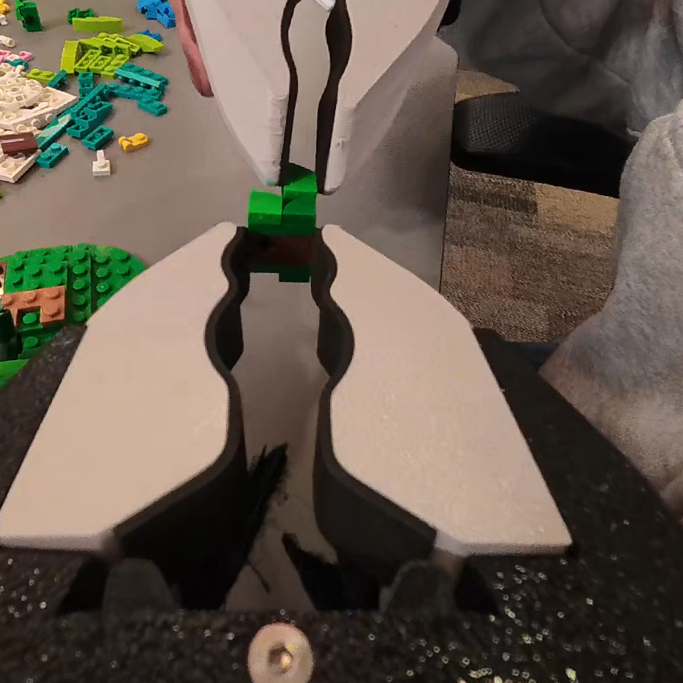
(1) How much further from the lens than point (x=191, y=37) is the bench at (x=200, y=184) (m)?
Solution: 0.114 metres.
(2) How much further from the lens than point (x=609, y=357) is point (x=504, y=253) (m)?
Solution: 1.113 metres.
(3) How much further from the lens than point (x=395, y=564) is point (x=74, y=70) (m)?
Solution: 0.222 metres.
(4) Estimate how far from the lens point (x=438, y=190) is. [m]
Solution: 0.274 metres.
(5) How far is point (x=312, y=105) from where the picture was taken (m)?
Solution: 0.307 metres.
